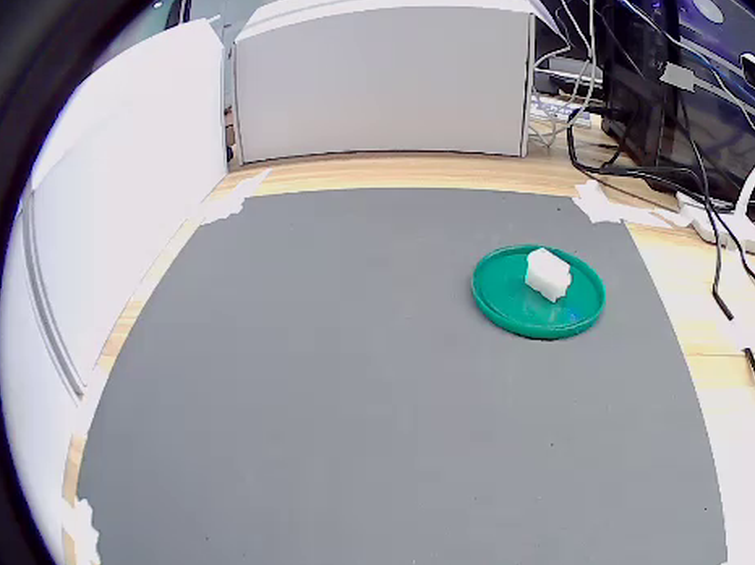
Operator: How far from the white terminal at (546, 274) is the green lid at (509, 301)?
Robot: 29 millimeters
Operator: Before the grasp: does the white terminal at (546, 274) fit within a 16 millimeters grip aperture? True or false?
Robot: False
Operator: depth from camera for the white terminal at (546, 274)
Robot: 275 millimeters
